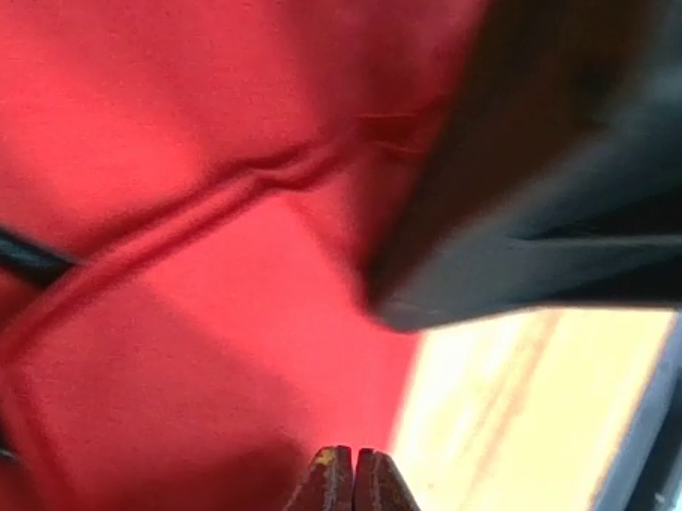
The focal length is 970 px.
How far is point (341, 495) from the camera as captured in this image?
0.12 meters

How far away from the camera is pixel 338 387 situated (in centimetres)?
17.3

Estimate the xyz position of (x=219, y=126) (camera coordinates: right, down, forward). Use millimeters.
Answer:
(-18, -19, 148)

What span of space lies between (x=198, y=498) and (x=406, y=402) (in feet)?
0.19

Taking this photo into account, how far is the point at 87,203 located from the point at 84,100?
0.044 ft

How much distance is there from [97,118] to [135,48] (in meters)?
0.01

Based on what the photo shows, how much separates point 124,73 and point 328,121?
0.04 m

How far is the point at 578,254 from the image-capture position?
150 millimetres

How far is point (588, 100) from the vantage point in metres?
0.11

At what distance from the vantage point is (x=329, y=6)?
162 mm

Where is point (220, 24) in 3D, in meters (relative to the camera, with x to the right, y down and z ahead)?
(-0.017, -0.033, 0.146)

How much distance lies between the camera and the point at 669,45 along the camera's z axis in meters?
0.09

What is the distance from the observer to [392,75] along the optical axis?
175 mm

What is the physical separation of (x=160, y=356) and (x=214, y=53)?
0.04 meters

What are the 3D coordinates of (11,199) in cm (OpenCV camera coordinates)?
(-4.2, -0.7, 12.4)

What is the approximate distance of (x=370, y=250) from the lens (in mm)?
172

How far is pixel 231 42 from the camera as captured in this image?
0.485 ft
